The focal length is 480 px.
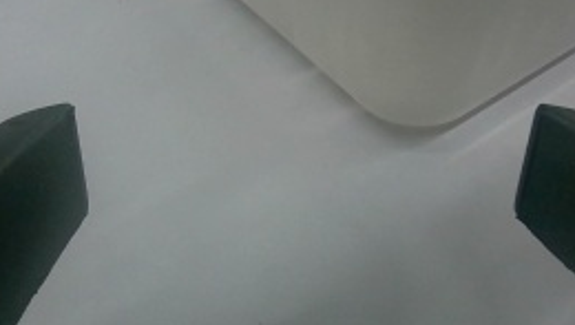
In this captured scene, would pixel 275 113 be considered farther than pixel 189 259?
Yes

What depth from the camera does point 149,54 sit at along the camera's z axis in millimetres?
207

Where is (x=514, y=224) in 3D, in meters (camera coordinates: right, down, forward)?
(0.064, 0.017, 0.140)

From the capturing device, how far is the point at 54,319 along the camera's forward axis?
13.4 cm

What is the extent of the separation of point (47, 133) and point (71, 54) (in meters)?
0.149

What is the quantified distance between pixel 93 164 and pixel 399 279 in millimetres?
111

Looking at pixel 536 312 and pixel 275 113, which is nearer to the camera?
pixel 536 312

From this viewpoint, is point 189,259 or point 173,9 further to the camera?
point 173,9

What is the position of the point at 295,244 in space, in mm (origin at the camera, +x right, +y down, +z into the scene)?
(2, 24, 142)

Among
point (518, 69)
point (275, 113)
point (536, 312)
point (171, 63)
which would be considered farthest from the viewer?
point (171, 63)

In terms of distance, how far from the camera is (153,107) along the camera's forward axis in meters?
0.186

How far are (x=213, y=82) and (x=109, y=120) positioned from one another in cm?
4.3

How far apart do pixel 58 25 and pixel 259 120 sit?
0.421 feet

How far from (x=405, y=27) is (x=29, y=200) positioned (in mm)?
94

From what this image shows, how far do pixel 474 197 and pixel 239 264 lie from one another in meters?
0.072

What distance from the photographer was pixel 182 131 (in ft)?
0.576

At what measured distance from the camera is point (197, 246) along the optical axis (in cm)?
14.5

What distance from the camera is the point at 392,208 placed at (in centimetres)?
14.7

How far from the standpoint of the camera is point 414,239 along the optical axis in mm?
140

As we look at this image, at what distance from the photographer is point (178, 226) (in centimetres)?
15.0

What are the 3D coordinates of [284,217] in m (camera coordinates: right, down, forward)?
(-0.001, 0.017, 0.148)

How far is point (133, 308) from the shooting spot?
0.441ft

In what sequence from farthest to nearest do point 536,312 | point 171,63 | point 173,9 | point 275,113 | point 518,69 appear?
1. point 173,9
2. point 171,63
3. point 275,113
4. point 518,69
5. point 536,312
